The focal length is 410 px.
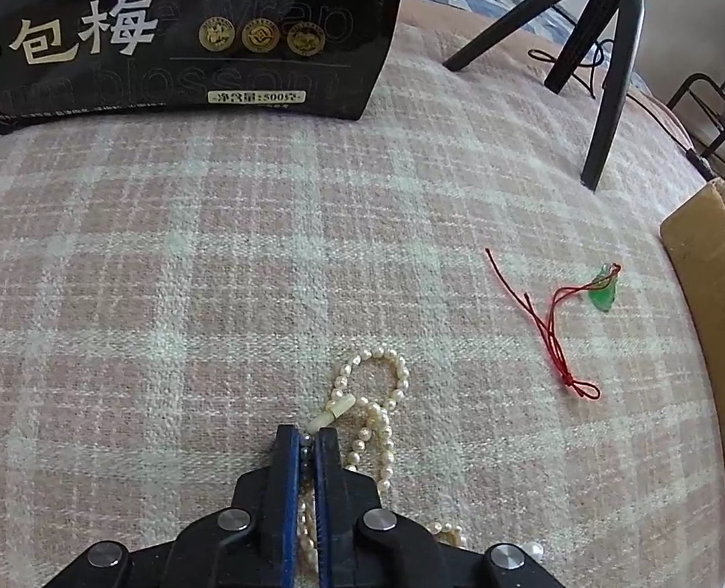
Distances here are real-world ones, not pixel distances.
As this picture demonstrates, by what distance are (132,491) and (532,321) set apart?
0.164 m

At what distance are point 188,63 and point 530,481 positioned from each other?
22.6 centimetres

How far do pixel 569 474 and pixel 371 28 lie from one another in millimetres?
204

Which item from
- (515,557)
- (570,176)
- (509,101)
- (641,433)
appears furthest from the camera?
(509,101)

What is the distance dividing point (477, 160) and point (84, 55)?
208 mm

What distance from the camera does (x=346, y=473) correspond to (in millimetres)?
96

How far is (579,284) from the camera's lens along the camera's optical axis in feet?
0.624

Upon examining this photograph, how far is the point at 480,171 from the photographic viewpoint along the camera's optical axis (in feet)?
0.689

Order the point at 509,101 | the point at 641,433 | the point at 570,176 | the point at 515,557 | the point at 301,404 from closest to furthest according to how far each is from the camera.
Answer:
the point at 515,557
the point at 301,404
the point at 641,433
the point at 570,176
the point at 509,101

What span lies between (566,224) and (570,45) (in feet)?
0.619

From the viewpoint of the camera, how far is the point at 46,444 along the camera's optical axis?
95mm

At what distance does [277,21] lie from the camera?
149 mm

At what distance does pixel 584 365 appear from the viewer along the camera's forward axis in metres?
0.166

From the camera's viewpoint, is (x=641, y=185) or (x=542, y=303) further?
(x=641, y=185)

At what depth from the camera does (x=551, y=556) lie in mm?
120

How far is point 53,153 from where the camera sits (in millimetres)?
149

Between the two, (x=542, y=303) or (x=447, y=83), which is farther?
(x=447, y=83)

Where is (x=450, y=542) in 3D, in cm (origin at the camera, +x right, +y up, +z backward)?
(3.2, -7.9, -11.5)

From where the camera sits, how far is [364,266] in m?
0.158

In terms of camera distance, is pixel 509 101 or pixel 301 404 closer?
pixel 301 404

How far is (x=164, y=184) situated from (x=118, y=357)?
3.03 inches

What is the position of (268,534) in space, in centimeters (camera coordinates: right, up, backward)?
(-1.7, -4.6, -6.8)

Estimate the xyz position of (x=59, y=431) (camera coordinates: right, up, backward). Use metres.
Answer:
(-0.094, -0.042, -0.098)
